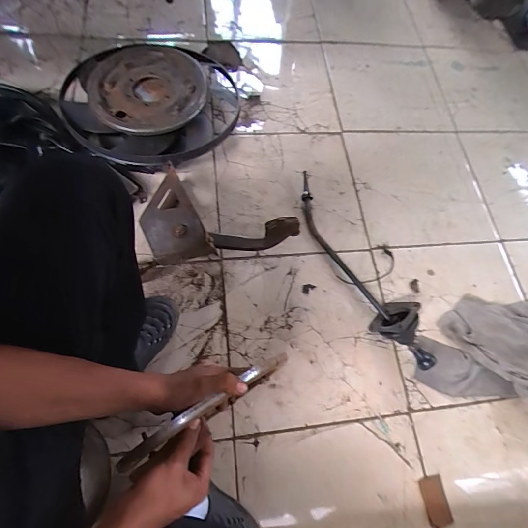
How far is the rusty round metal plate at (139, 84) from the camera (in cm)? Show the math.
Edges: (85, 89), (207, 89)
True span ≈ 31.1 cm
Span in the image = 207 − 85 = 122 px
Focal length ≈ 310 px
Distance = focal length × true span / span in the image = 310 × 31.1 / 122 = 79.0 cm
